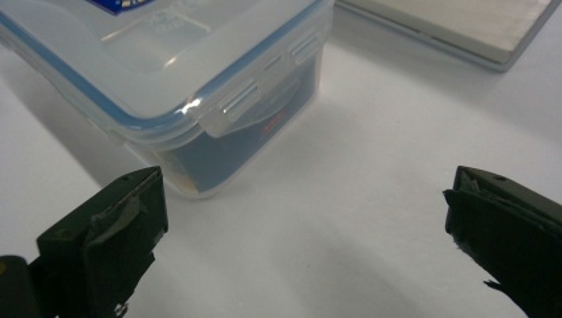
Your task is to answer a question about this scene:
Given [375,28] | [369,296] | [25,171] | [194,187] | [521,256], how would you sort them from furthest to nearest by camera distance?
[375,28] > [25,171] > [194,187] > [369,296] > [521,256]

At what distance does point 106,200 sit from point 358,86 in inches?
6.80

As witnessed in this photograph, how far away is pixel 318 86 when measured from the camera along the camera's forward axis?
19.7 centimetres

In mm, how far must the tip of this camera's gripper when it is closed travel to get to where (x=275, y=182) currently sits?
53

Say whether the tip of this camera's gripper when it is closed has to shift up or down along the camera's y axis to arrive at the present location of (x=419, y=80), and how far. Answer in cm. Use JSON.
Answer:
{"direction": "up", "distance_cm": 6.1}

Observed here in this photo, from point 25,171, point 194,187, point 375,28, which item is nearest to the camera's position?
point 194,187

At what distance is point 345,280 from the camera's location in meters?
0.133

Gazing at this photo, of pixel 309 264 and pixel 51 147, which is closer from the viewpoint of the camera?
pixel 309 264

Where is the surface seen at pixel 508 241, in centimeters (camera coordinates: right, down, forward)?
(5.5, 2.0, 6.9)

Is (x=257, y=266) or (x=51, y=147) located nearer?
(x=257, y=266)

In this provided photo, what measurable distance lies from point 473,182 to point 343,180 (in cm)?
8.4

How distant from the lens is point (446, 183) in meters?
0.156

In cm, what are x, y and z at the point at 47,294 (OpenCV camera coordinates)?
(-4.5, 2.6, 5.5)

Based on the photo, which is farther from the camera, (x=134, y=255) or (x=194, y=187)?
(x=194, y=187)

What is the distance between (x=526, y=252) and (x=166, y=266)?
14.0 cm

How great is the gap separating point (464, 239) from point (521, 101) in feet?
0.508

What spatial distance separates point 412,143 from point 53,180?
0.217 metres

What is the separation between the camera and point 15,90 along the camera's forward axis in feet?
0.713

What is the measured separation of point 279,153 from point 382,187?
0.203 feet

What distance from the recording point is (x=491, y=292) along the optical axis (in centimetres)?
12.6

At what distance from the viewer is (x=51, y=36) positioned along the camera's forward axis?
0.444 ft

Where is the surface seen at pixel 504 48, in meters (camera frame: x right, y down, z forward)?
(0.147, -0.073, 0.188)

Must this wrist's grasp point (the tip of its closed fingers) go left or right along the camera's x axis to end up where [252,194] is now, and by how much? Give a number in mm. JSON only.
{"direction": "left", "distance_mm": 24}

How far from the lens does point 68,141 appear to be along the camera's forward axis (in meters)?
0.189

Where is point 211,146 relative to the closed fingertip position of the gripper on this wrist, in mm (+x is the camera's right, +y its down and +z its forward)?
(-41, -12, 24)

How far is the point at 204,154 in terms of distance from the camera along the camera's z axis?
0.136m

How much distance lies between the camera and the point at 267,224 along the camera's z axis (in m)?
0.150
